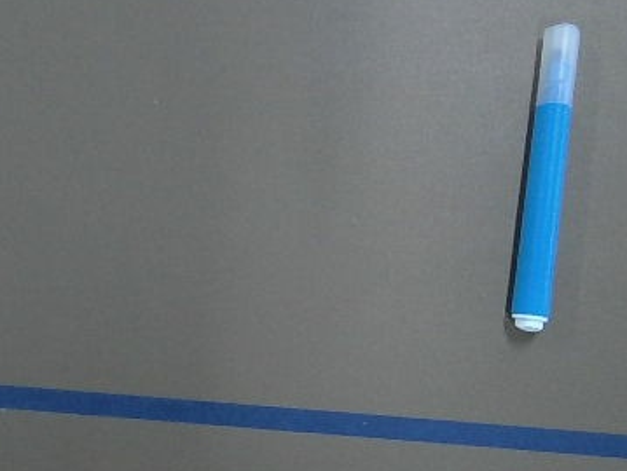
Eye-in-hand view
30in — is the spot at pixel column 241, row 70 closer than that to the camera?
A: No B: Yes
B
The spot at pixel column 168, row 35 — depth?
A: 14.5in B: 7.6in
A
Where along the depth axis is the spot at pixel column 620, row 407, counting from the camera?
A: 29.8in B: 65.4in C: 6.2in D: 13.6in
D
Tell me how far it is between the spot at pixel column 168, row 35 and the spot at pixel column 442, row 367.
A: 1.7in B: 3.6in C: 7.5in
C
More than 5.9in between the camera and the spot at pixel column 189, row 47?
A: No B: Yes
B
